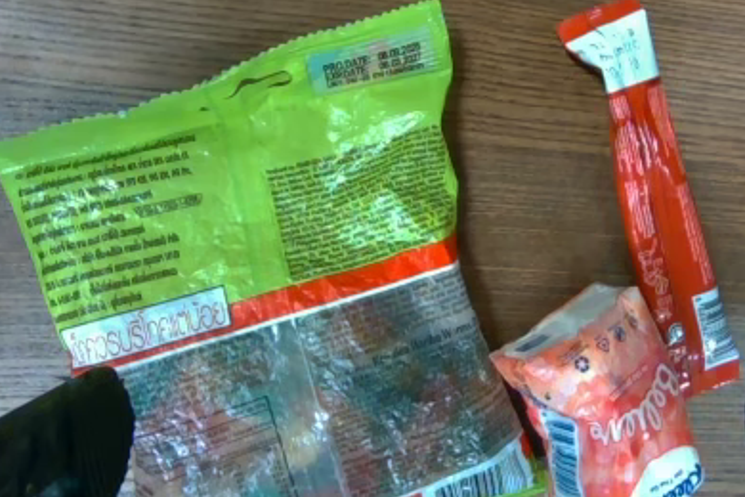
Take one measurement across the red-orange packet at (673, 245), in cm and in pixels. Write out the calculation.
True span ≈ 15.2 cm
Opposite edges: (597, 9), (718, 385)
Span in pixels = √((718 - 597)² + (385 - 9)²) = 395 px
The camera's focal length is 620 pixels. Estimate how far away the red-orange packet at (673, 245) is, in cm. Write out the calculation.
Distance = focal length · true span / span in pixels = 620 · 15.2 / 395 = 23.9 cm
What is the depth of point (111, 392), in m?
0.091
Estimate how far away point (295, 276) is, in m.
0.190
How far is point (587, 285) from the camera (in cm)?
23.5
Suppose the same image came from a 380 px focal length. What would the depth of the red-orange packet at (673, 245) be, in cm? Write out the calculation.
Distance = focal length · true span / span in pixels = 380 · 15.2 / 395 = 14.6 cm
